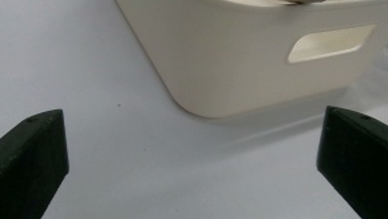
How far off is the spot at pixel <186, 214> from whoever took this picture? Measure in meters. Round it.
In camera coordinates, the spot at pixel <186, 214> has a depth of 0.16 meters.

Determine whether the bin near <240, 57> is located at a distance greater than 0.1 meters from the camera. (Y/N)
Y.

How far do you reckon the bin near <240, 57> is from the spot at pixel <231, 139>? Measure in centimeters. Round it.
The real-world distance between the bin near <240, 57> and the spot at pixel <231, 139> is approximately 6 centimeters.

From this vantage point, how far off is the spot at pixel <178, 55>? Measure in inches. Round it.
The distance between the lens and the spot at pixel <178, 55> is 8 inches.

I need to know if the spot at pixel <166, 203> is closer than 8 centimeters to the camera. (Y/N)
N.

